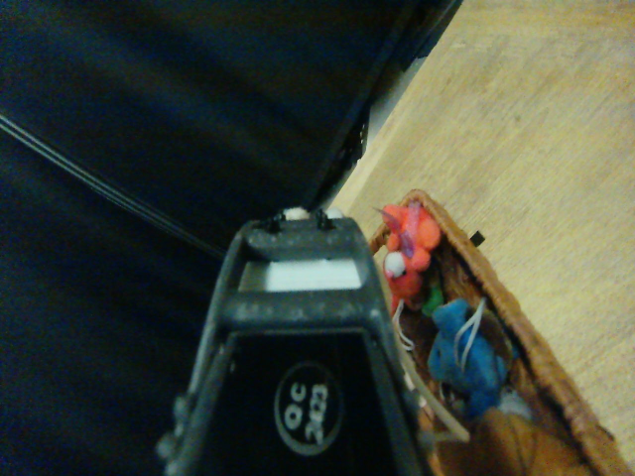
What's the distance from my viewpoint to the spot at pixel (545, 153)? No need to be exact. ~241mm
need distance the spot at pixel (605, 291) to the spot at pixel (581, 98)
No need to be exact. ~151mm
Estimate how far from the lens the spot at pixel (307, 164) is. No need to be exact. ~555mm
I want to know how far the spot at pixel (605, 291) is from the camera. No need to be exact. ~177mm
Range to the spot at pixel (581, 98)? No need to be exact. ~225mm
What's the depth of the spot at pixel (295, 142) in this frame? No need to be exact. ~531mm
Estimate the camera's range to the spot at pixel (577, 260). No need to be exact. ~196mm
Give the depth of the spot at pixel (335, 34) relative to the camera. No need to be exact. ~453mm
